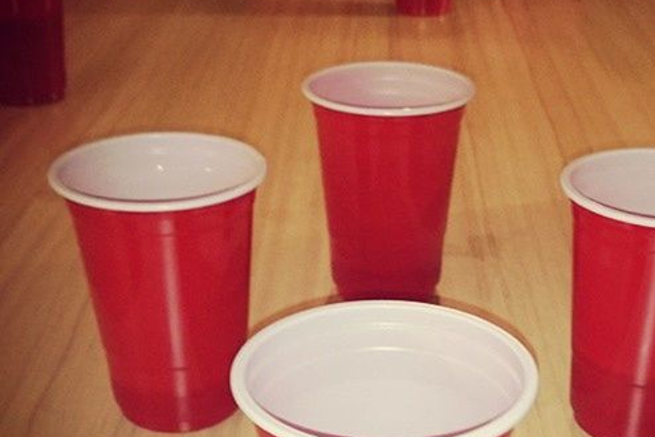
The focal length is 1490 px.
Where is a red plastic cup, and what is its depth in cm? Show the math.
Location: (165, 266)
Opposite edges: (154, 133), (183, 431)
Size in the image = √((183 - 154)² + (431 - 133)²) = 299 px
Real size ≈ 12.4 cm
Depth = focal length × real size / size in the image = 1490 × 12.4 / 299 = 61.8 cm
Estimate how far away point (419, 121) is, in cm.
65.8
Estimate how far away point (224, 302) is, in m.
0.62
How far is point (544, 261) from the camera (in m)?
0.79
